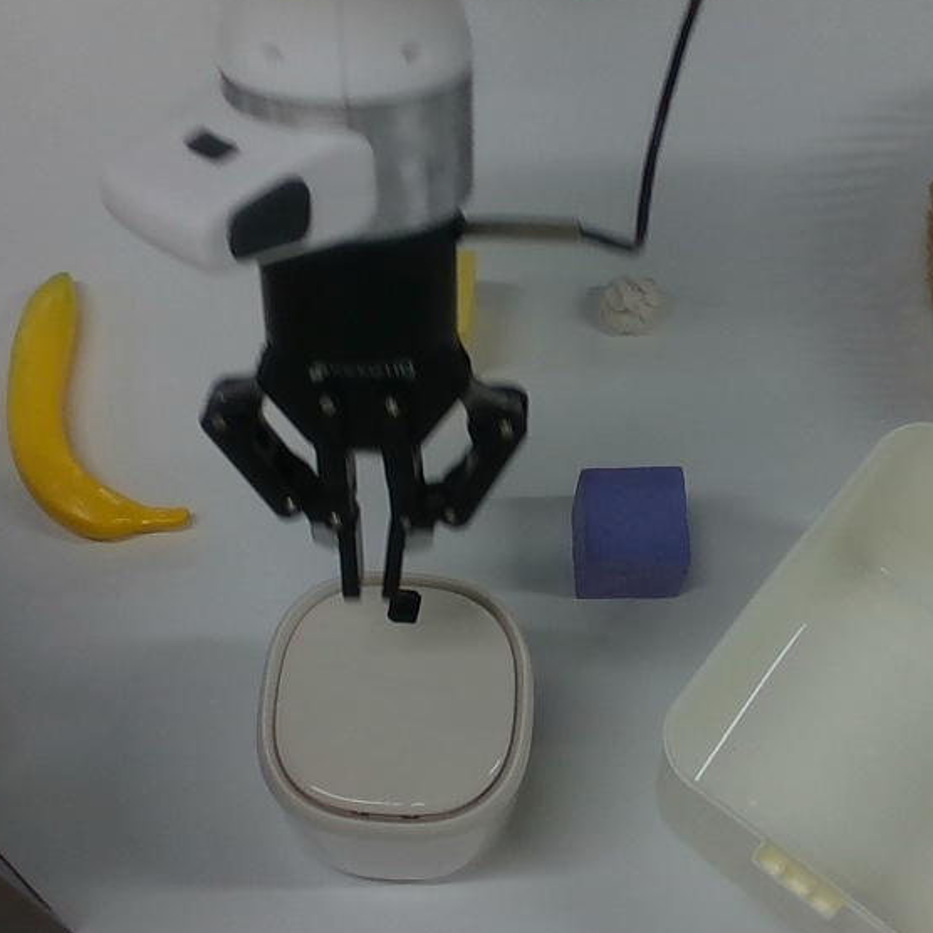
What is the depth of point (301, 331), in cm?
54.0
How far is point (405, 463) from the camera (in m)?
0.591
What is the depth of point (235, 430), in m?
0.591
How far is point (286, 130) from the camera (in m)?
0.487
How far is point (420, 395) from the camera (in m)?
0.579
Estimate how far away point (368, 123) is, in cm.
48.5
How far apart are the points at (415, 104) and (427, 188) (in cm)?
3.1
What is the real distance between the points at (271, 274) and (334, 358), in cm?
3.8
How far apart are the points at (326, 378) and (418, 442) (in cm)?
4.5
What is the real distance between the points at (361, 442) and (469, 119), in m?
0.140
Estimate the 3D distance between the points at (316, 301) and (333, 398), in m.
0.054
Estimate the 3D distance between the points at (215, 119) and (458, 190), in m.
0.086
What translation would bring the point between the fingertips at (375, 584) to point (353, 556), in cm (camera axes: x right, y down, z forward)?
-0.8, -1.3, -1.2
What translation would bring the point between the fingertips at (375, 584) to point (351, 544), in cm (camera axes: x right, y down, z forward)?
-0.8, -1.8, -2.1
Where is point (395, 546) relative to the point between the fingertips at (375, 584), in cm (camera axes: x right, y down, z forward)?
1.0, -1.8, -2.7
